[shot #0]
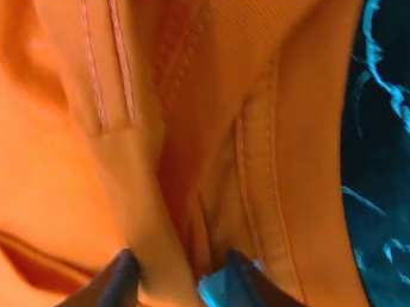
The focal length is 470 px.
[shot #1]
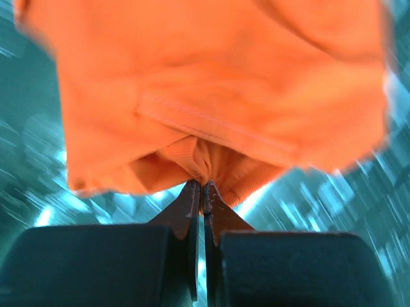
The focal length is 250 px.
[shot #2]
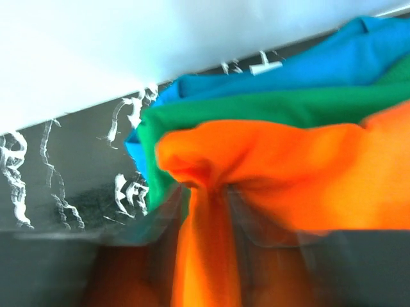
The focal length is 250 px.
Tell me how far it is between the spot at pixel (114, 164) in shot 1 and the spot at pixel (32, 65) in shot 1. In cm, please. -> 8.0 cm or so.
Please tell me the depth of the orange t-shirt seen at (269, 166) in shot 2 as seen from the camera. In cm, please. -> That's 13.0 cm.
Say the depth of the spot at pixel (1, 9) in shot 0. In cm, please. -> 11.6 cm.
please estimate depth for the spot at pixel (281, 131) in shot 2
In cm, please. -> Depth: 13.6 cm.
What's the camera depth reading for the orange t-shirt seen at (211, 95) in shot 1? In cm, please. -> Depth: 14.7 cm.
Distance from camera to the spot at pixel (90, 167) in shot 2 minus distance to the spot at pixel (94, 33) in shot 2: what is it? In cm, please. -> I'd say 9.1 cm.
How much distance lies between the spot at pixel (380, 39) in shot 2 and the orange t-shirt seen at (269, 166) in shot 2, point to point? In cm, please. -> It comes to 13.3 cm.
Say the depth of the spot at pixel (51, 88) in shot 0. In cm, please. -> Its depth is about 12.3 cm.
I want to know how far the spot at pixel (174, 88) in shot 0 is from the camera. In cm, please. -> 11.8 cm, roughly.
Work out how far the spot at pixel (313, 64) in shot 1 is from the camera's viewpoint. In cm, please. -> About 14.9 cm from the camera.
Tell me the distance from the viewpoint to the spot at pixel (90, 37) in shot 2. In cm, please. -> Somewhere near 14.0 cm.
